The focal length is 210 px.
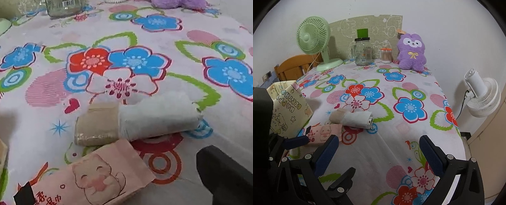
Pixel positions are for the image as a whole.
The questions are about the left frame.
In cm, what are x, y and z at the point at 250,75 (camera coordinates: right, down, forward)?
(14.4, -4.0, 22.1)

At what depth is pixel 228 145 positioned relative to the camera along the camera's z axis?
0.147 m

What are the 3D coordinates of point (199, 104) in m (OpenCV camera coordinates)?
(0.065, 0.000, 0.181)

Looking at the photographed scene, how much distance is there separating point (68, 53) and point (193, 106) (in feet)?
0.595

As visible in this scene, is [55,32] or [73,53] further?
[55,32]

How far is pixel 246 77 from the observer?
21.8cm

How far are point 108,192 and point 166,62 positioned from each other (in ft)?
0.539

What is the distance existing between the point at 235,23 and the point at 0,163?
1.437 ft

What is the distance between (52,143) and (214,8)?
461 millimetres

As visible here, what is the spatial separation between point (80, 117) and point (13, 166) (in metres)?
0.066

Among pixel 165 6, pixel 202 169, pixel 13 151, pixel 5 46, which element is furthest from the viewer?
pixel 165 6

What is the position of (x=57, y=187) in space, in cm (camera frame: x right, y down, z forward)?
(-4.4, 5.1, 11.9)

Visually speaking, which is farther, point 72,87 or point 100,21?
point 100,21

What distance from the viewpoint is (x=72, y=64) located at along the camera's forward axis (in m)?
0.244

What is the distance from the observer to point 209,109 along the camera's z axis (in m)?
0.176

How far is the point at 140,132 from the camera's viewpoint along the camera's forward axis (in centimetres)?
15.0

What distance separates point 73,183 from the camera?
12.1 cm

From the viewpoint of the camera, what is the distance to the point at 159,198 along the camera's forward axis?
0.390 feet

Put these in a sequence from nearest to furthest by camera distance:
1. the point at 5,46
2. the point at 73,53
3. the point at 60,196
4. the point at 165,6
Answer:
1. the point at 60,196
2. the point at 73,53
3. the point at 5,46
4. the point at 165,6

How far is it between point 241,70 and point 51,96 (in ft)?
0.703

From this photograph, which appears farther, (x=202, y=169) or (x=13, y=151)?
(x=13, y=151)

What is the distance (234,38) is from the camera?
30.2cm

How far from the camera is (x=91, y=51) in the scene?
266mm
